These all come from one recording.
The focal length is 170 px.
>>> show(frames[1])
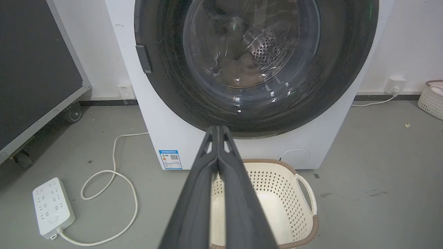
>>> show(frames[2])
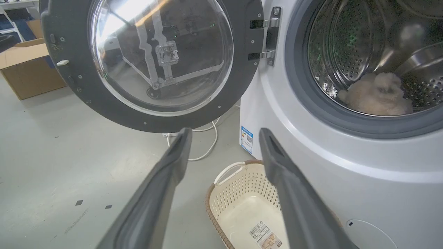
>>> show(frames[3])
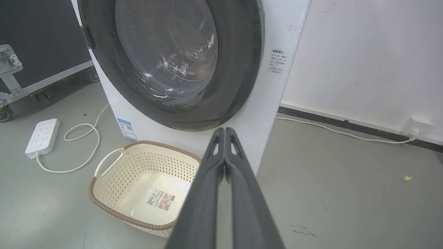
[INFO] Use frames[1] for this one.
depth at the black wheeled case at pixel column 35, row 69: 0.723 metres
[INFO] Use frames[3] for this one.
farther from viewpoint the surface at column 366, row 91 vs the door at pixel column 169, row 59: the surface at column 366, row 91
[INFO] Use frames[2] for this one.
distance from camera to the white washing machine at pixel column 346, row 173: 0.379 metres
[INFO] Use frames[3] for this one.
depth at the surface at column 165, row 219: 0.531 metres
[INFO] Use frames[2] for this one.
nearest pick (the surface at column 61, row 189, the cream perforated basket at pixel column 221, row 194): the cream perforated basket at pixel column 221, row 194
